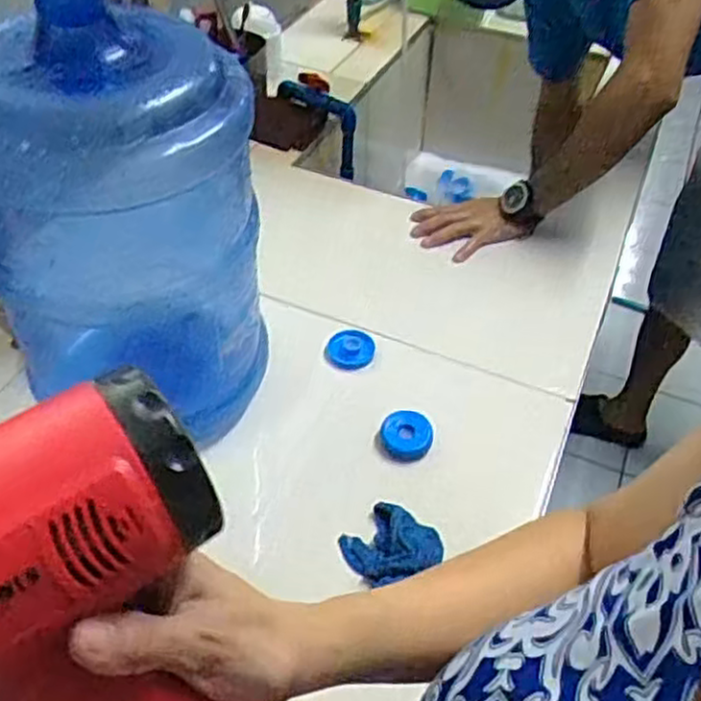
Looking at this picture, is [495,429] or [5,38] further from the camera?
[495,429]

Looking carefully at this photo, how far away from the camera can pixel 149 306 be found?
0.675 meters

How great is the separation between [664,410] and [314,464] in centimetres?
134.5

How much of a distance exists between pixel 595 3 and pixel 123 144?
3.303ft

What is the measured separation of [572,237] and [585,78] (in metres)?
0.524

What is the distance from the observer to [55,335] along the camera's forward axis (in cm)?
68.9

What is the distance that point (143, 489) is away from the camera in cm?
22.9

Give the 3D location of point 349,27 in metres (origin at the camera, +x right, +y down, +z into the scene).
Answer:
(-0.004, -0.795, 1.812)

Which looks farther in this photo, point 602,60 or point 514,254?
point 602,60

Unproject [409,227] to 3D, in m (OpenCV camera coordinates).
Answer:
(0.093, -0.195, 1.163)

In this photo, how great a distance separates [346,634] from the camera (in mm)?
317

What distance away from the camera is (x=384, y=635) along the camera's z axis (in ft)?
1.075

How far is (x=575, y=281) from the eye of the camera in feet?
3.896

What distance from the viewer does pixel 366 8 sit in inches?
70.52

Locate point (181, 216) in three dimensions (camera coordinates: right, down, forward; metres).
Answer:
(-0.140, -0.110, 0.606)

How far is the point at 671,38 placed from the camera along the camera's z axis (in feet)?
2.969

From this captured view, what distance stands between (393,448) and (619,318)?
120.5cm

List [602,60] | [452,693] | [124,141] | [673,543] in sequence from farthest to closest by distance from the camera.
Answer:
[602,60] > [124,141] > [452,693] > [673,543]

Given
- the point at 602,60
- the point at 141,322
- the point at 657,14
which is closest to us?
the point at 141,322

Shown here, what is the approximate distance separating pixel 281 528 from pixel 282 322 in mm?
270

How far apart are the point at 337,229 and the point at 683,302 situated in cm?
95.1

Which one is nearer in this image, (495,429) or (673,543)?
(673,543)

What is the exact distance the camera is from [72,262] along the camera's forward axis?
1.968 feet
